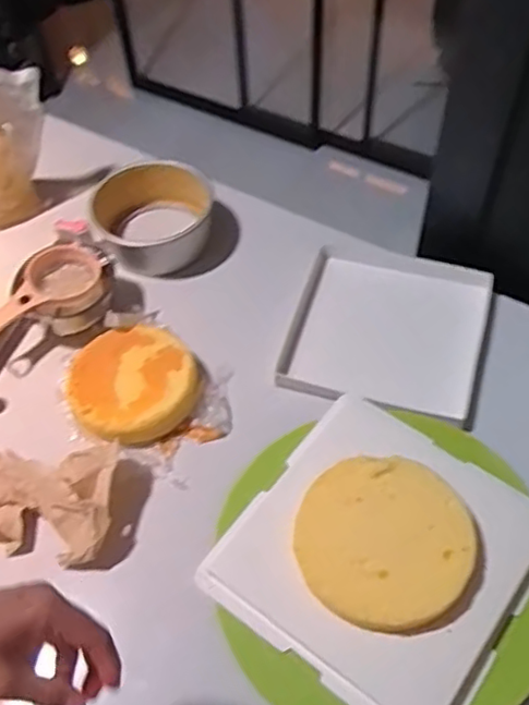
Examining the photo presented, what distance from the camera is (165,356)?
2.587 ft

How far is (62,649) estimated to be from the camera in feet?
1.468

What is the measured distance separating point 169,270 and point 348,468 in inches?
17.34

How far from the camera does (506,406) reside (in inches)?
35.39

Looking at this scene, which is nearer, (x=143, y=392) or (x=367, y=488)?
(x=367, y=488)

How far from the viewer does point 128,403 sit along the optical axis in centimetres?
75.3

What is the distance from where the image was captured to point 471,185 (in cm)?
82.0

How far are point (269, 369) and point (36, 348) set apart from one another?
298mm

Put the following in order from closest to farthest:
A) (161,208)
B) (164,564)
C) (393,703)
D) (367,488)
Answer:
(393,703)
(367,488)
(164,564)
(161,208)

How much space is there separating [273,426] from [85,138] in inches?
25.50

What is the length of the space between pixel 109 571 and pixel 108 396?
0.199 metres

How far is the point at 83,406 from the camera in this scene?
2.473ft

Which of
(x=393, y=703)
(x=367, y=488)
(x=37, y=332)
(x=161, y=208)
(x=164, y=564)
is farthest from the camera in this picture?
(x=161, y=208)

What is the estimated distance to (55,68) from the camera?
2.406 meters

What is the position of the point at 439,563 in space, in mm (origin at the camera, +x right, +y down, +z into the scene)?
(139, 169, 521)

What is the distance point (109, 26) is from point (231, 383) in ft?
6.977

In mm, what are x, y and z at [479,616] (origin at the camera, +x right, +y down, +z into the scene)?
(171, 210, 516)

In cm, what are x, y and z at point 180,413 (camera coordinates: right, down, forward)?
(-9.5, 7.0, 75.9)

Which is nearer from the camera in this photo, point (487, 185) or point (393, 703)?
point (393, 703)

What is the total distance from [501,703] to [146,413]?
446mm

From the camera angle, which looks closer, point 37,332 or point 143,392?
point 143,392

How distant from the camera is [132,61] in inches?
100.12

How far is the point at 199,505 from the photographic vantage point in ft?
2.340
